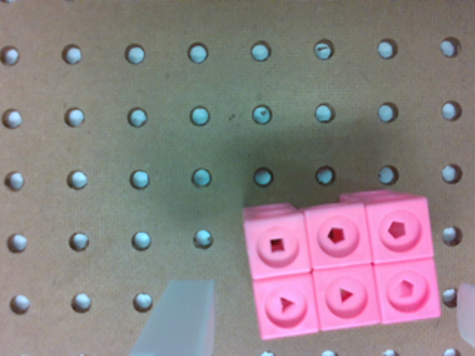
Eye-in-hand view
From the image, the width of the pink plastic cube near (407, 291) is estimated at 19 millimeters.
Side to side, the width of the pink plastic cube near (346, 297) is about 19 millimeters.
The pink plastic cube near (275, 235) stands 40 millimeters high.
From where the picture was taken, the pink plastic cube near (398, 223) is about 149 millimeters away.
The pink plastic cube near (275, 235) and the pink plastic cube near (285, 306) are 24 millimeters apart.
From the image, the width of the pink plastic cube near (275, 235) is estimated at 19 millimeters.
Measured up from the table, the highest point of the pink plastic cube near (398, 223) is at 40 millimeters.
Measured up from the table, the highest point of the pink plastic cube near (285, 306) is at 41 millimeters.
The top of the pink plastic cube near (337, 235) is 41 millimeters above the table.
